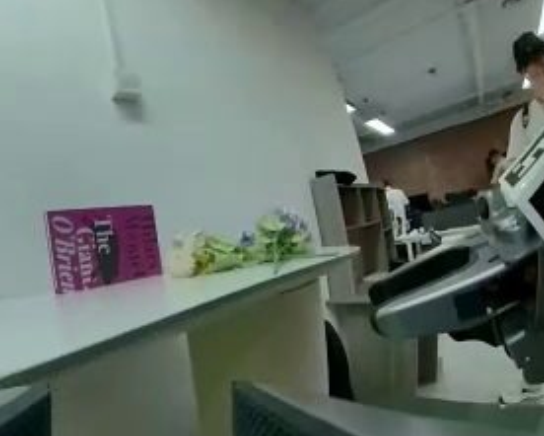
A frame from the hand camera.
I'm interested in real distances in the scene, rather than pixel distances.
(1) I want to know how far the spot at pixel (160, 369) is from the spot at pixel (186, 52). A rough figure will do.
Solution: About 117cm.
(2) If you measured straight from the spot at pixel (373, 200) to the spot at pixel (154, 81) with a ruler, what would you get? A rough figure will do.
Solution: I get 155cm.
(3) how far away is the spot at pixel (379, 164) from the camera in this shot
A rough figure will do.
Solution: Estimated at 573cm.
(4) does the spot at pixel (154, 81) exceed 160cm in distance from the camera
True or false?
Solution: false
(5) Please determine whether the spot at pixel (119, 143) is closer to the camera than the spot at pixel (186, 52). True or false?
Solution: true
